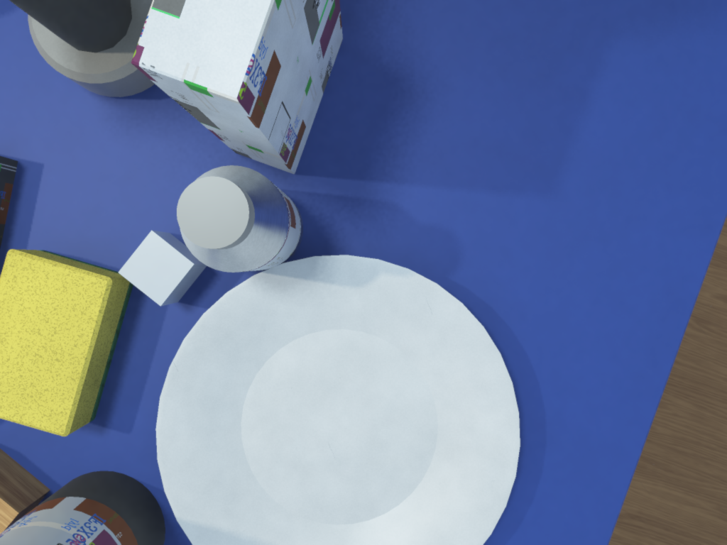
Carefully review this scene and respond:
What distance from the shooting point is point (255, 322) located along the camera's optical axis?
34.5cm

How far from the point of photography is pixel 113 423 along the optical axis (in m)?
0.359

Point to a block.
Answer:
(162, 268)

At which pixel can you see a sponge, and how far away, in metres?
[57,338], 0.323 metres

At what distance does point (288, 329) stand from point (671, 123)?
0.881ft

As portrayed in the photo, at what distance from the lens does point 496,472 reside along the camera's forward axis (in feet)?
1.118

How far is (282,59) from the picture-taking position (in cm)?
23.0

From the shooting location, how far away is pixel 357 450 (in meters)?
0.356

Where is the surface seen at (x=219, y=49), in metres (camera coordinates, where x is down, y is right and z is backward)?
(-0.075, -0.048, -0.192)

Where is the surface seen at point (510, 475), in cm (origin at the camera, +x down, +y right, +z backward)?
(11.9, 8.6, -33.7)

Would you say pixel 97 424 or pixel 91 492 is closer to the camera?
pixel 91 492

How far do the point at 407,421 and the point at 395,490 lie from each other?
0.044 m

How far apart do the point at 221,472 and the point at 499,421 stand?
170 millimetres

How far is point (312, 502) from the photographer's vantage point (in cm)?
35.7

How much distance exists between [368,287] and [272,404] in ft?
0.309

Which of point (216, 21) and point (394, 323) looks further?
point (394, 323)

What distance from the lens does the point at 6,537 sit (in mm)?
275

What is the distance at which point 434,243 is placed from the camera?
35.8cm

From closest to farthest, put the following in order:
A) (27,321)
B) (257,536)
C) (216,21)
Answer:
(216,21) < (27,321) < (257,536)
